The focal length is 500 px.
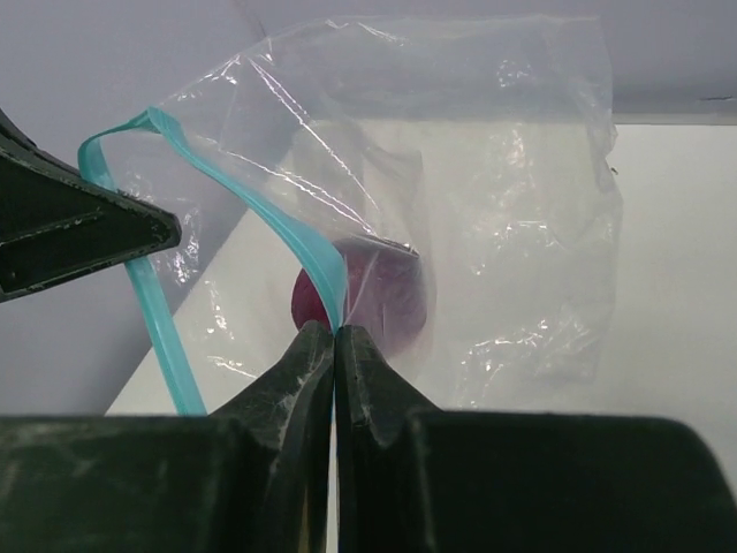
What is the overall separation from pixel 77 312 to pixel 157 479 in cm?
77.5

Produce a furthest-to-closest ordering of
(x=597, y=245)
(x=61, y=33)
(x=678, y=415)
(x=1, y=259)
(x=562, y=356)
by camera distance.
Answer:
(x=61, y=33) > (x=597, y=245) > (x=562, y=356) > (x=678, y=415) > (x=1, y=259)

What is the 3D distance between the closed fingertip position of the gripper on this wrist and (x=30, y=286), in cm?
15.9

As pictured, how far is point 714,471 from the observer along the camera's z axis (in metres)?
0.033

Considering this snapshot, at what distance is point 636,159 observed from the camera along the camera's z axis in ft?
1.798

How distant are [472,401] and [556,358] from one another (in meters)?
0.088

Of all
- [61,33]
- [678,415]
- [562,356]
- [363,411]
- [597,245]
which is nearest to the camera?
[363,411]

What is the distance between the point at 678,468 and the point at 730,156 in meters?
0.592

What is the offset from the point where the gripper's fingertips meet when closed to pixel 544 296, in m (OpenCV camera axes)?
(0.185, 0.002, 0.356)

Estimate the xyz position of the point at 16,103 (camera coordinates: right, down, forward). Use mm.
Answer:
(-425, -210, 572)

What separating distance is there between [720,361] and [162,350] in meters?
0.420

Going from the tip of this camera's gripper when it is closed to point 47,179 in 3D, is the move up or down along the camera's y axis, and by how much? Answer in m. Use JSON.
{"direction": "up", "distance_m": 0.061}

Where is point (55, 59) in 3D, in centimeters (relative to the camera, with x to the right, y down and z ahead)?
(-39.2, -27.2, 59.5)

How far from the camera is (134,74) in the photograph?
0.674m

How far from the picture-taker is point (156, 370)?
2.318 ft

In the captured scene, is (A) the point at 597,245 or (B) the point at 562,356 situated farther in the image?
(A) the point at 597,245

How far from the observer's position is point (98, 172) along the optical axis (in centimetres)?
24.0

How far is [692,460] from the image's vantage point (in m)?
0.033

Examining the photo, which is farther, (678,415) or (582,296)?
(582,296)

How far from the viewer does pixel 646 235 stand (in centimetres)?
49.6

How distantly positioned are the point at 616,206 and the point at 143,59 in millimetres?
639

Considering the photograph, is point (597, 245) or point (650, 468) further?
point (597, 245)

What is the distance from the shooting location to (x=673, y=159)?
52.8 centimetres

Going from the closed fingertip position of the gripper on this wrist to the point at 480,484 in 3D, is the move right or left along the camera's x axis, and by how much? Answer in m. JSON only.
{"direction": "right", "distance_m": 0.017}

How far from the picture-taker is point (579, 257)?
1.672ft

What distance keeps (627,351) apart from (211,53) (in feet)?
2.317

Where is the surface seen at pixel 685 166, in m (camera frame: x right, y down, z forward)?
(0.322, -0.112, 0.517)
